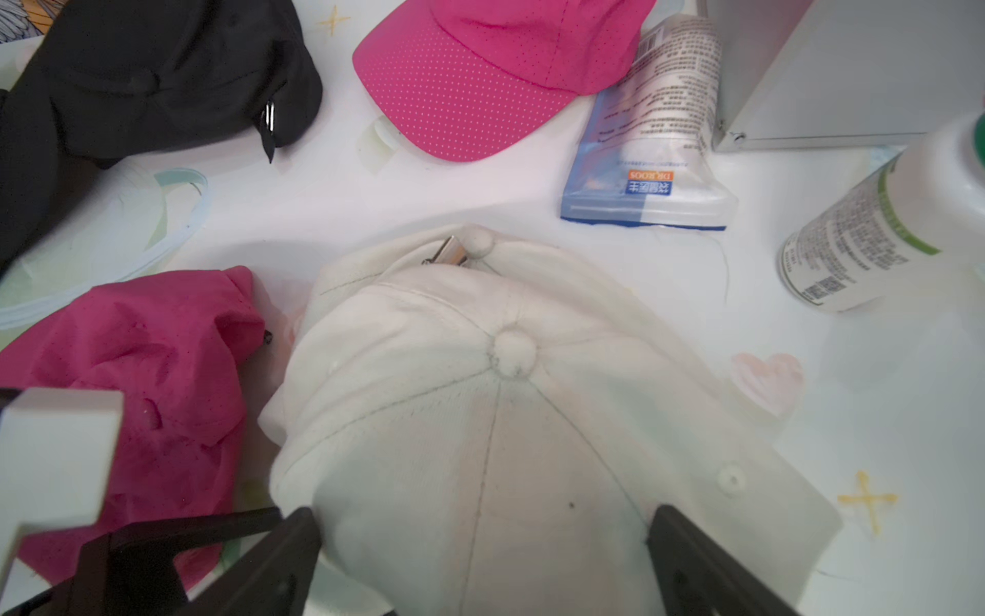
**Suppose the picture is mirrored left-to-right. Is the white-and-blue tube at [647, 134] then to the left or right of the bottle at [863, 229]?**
right

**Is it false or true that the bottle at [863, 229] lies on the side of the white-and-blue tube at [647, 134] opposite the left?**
true

